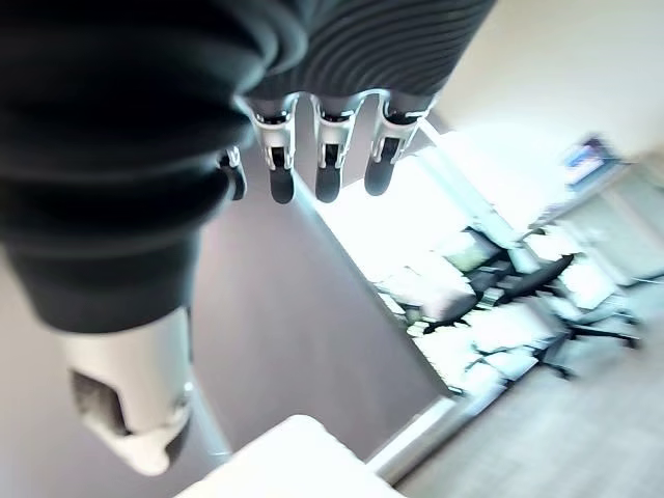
Looking through the camera, the spot at pixel (203, 73) is about 0.060 m away.
The spot at pixel (287, 91) sits 0.090 m from the camera.
From where the picture was taken, the spot at pixel (186, 410) is about 0.156 m away.
Along the camera's viewing axis, the spot at pixel (451, 39) is 0.086 m out.
The spot at pixel (186, 410) lies at a distance from the spot at pixel (203, 73) of about 0.148 m.
The direct distance between the spot at pixel (287, 91) and the spot at pixel (142, 227) works out to 0.053 m.
Between the spot at pixel (142, 227) and the spot at pixel (386, 176), the one closer to the camera is the spot at pixel (142, 227).
